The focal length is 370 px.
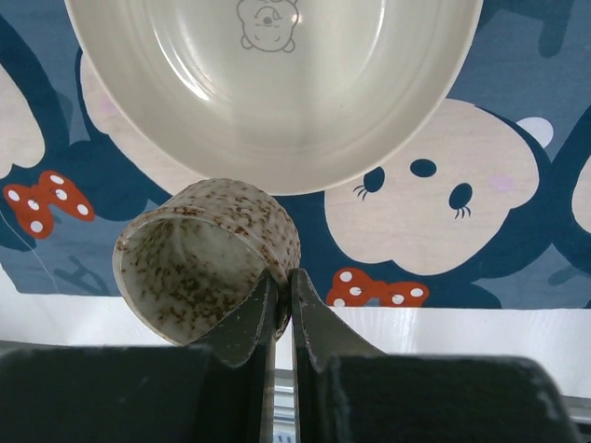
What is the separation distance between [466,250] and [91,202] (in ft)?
0.947

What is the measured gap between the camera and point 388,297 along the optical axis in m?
0.293

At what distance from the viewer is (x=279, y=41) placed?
0.649ft

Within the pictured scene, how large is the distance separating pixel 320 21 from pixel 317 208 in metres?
0.116

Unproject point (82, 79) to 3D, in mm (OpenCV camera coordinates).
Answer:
(-136, -91, 231)

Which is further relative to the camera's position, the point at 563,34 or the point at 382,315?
the point at 382,315

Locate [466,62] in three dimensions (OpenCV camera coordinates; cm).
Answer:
(9.0, -8.3, 19.1)

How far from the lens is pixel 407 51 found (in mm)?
187

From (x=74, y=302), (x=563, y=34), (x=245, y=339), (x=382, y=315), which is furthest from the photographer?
(x=74, y=302)

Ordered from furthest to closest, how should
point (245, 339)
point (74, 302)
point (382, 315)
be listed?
point (74, 302) → point (382, 315) → point (245, 339)

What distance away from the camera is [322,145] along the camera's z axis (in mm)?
223

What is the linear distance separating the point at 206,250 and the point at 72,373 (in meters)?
0.141

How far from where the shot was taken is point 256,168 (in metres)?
0.230

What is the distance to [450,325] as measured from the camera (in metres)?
0.302

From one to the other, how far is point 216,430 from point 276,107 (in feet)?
0.673

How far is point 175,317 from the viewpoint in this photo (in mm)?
162

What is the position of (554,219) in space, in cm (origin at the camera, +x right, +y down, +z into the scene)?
(16.6, -0.1, 23.2)

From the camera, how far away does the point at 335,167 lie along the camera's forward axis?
21.7cm

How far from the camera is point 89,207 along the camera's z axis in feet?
0.965

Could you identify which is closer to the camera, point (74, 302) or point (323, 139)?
point (323, 139)

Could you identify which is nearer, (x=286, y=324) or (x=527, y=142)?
(x=286, y=324)

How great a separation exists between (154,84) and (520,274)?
0.277 m

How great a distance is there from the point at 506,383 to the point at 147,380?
0.032 meters
